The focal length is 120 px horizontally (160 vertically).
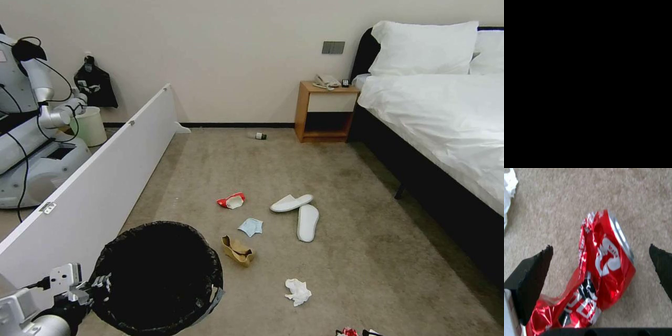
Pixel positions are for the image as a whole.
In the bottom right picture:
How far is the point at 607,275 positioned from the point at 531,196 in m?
0.190

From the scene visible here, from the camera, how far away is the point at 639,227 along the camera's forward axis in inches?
5.80

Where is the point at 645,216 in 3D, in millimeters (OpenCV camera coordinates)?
(73, -34, 147)

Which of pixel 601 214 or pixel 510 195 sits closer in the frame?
pixel 601 214

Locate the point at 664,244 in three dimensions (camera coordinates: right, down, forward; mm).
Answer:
(89, -7, 135)

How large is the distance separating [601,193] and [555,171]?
96mm

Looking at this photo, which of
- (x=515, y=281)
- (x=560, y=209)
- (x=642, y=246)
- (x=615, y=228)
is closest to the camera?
(x=515, y=281)

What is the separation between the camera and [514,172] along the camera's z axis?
0.243m

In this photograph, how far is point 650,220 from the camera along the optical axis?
0.474ft

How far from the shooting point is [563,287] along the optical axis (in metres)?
0.171

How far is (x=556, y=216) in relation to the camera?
7.68 inches

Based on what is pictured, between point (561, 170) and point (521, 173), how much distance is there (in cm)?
9.6

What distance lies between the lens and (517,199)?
0.765 feet

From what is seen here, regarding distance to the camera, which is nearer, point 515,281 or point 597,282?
point 515,281

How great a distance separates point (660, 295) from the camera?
0.422 feet

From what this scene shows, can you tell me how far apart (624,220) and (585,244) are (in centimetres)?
7.0

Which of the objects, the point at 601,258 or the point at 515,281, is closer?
the point at 515,281

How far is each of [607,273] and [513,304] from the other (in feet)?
0.240

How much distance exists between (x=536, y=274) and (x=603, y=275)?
0.056m

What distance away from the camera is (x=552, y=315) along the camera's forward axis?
114 millimetres

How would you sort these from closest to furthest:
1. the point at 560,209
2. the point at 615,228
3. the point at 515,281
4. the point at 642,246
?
the point at 515,281 < the point at 615,228 < the point at 642,246 < the point at 560,209

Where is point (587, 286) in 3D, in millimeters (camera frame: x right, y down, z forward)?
(-1, 24, 110)

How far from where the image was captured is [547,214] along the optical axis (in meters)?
0.202
